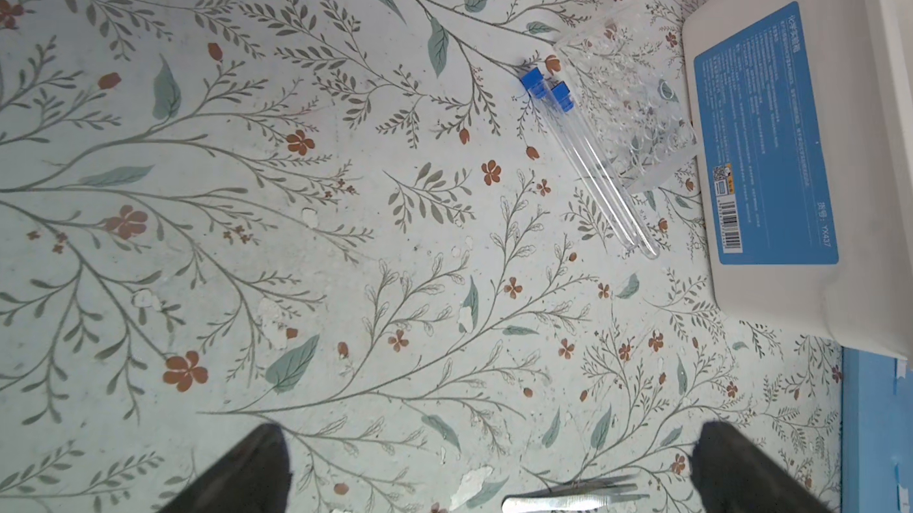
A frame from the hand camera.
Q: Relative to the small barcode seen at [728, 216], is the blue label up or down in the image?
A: Up.
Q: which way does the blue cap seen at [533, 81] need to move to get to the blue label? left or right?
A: Right.
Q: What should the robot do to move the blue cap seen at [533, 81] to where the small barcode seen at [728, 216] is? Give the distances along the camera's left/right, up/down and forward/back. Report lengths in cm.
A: Right 17.7 centimetres, down 9.9 centimetres and forward 5.1 centimetres.
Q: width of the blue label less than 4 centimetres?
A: No.
